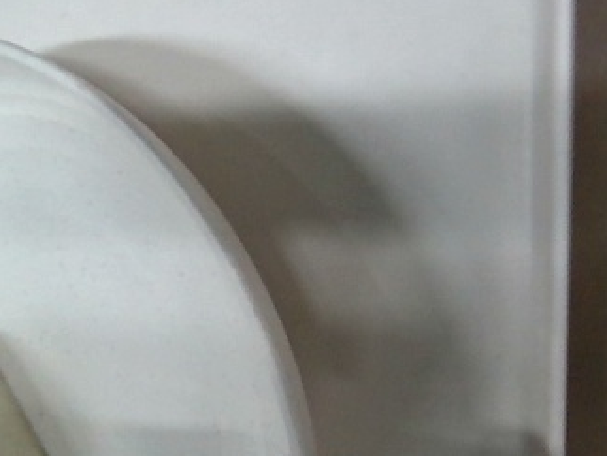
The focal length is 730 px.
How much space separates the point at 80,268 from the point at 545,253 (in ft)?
0.400

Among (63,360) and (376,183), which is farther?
(63,360)

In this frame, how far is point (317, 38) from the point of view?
173mm

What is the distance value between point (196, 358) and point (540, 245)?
90mm

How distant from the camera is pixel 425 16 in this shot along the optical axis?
0.529 feet

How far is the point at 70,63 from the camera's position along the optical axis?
0.207 m

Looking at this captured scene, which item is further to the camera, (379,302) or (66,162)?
(66,162)

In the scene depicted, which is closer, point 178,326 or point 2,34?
point 178,326

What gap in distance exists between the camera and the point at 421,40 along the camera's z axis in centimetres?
16.2

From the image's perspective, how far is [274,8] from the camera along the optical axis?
0.583 ft

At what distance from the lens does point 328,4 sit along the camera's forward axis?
171 millimetres

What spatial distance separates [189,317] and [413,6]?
0.094 meters

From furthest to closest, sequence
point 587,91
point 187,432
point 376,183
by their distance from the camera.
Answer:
point 187,432 → point 376,183 → point 587,91

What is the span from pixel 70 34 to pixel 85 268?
0.064 m

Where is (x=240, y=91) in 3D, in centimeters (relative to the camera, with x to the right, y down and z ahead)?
(-1.5, -3.4, 18.4)

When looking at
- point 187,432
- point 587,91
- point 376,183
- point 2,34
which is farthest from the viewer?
point 2,34

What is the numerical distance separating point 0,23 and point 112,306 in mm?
89

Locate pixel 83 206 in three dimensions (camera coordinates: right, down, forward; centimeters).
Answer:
(-5.7, -0.6, 19.7)

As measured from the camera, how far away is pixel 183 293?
188 mm

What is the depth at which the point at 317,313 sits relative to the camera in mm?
182

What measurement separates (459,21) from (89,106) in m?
0.089

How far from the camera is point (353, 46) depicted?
17.0cm

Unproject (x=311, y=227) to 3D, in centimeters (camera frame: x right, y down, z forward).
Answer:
(0.2, 0.0, 18.0)
